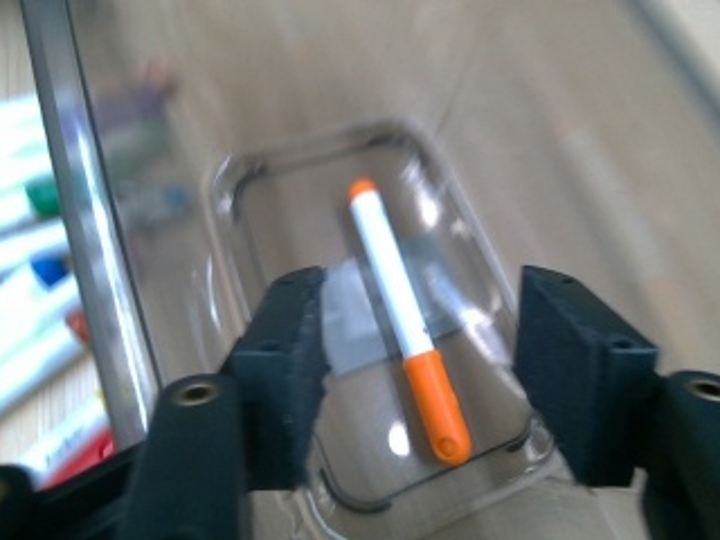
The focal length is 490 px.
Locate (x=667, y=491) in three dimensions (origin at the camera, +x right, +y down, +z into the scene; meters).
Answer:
(0.042, 0.030, 0.064)

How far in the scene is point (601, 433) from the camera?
71 millimetres

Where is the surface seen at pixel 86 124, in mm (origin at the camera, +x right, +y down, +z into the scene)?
(-60, -32, 109)

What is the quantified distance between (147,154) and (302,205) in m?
0.08

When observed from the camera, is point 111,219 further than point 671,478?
Yes

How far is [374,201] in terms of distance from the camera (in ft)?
0.80

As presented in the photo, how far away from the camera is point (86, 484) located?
6.3 centimetres

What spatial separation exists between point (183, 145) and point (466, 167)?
0.496 ft

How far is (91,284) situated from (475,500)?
17.9 cm

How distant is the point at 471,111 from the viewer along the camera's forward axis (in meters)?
0.28

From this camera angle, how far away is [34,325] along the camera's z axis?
207 millimetres

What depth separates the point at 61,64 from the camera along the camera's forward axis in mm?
115

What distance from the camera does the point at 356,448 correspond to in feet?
0.70

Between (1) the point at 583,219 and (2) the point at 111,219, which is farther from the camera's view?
(1) the point at 583,219

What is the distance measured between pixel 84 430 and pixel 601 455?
0.20 m

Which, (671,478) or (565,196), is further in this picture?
(565,196)

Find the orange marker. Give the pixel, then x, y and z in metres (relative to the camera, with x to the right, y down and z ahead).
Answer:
[399, 304], at (0.018, 0.016, 0.220)

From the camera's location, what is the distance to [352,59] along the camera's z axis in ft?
0.94
